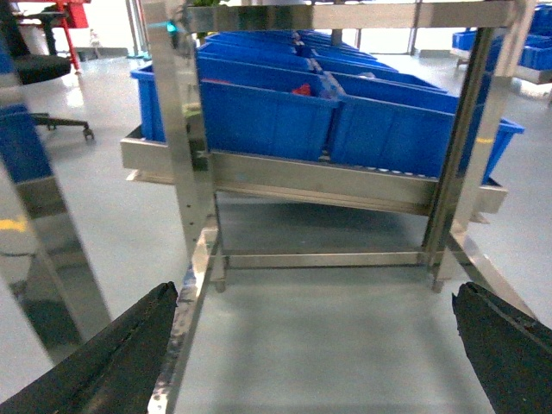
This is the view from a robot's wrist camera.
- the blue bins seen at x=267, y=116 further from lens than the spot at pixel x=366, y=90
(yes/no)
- no
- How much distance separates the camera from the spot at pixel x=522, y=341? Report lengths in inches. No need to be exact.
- 3 inches
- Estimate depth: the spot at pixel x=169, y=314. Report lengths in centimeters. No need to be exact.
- 10 centimeters
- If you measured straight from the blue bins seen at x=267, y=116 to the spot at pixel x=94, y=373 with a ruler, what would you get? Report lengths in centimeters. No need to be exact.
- 80 centimeters
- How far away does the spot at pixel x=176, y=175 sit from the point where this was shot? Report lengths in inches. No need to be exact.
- 31 inches
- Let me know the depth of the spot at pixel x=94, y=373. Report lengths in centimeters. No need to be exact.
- 7 centimeters
